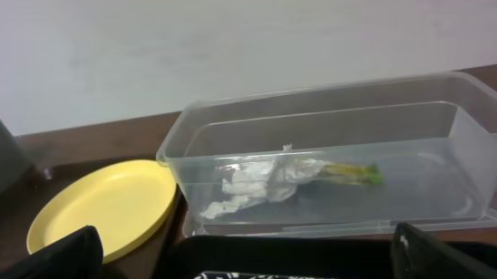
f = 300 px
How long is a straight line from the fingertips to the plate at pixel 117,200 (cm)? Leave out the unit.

35.4

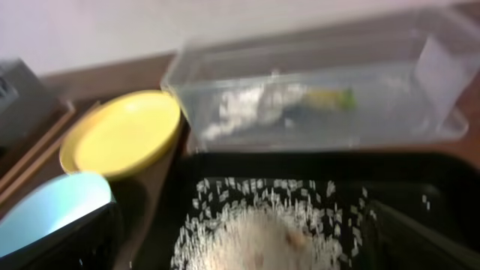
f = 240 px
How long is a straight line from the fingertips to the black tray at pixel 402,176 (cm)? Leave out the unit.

21.1

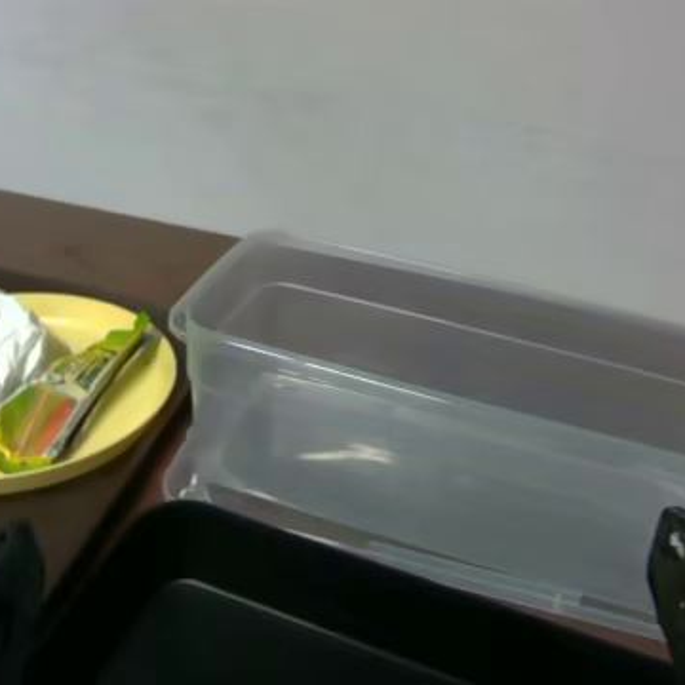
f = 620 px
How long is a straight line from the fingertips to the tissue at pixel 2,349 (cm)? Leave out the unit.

32.1

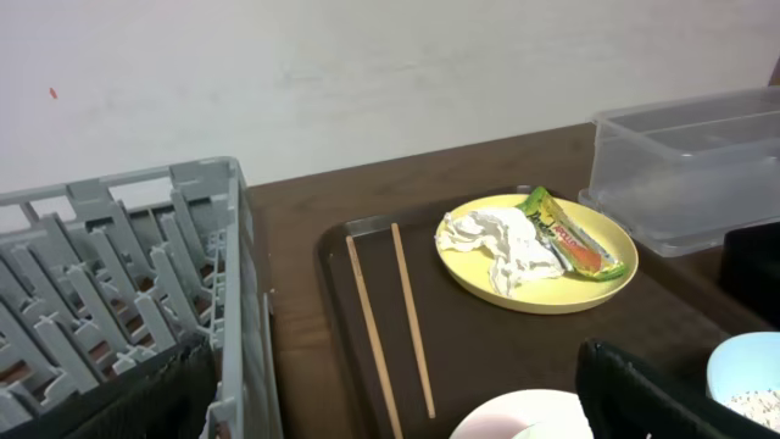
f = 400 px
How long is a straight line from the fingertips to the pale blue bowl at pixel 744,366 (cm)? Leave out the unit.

25.9

